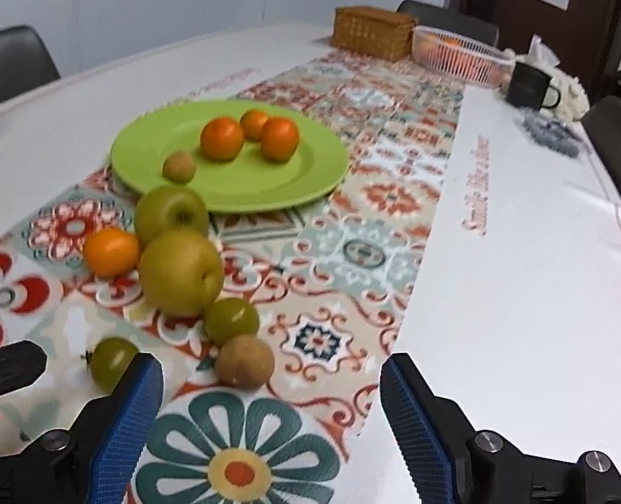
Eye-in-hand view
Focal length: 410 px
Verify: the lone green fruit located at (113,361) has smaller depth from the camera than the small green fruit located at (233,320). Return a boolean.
true

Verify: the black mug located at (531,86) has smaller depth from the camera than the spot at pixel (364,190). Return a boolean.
false

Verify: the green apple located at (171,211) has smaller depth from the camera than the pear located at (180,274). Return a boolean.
false

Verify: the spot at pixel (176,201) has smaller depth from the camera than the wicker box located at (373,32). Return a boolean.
true

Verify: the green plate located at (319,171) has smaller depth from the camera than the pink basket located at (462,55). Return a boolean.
true

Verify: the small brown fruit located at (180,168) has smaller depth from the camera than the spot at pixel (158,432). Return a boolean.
false

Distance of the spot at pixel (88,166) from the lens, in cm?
Close to 34.9 centimeters.

